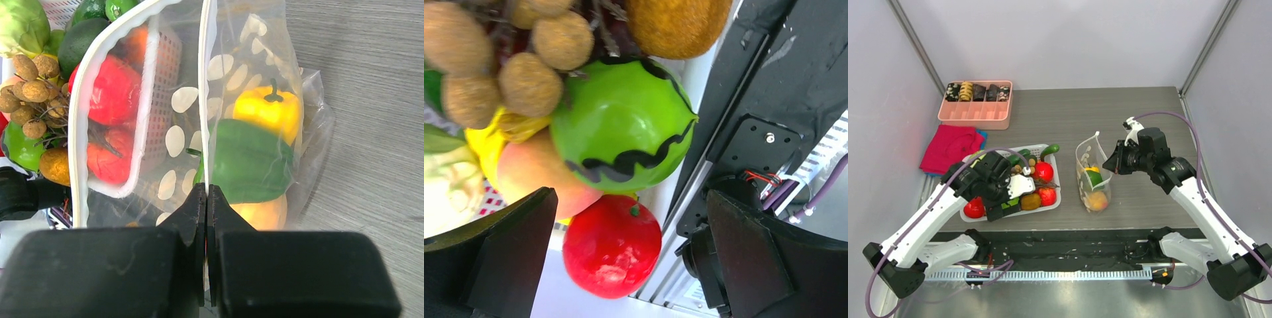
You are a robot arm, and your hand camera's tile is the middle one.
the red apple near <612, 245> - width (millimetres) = 72
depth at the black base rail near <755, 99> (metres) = 0.265
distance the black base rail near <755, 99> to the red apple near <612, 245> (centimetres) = 20.2
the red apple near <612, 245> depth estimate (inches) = 7.0
